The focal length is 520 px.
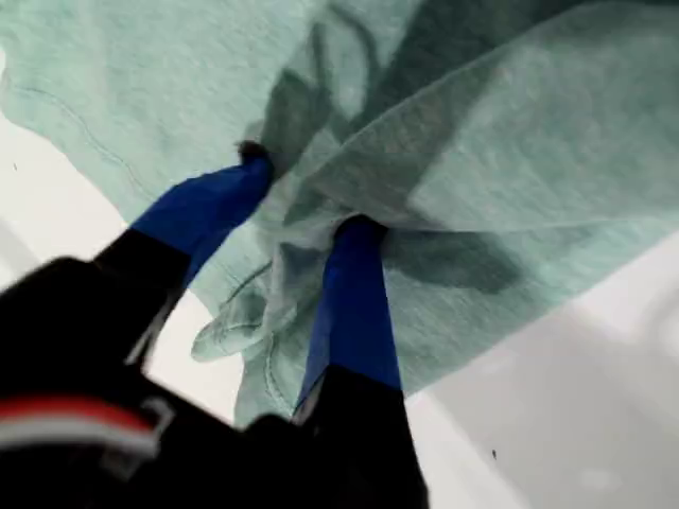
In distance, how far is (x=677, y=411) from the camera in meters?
0.127

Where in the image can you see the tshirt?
(499, 139)
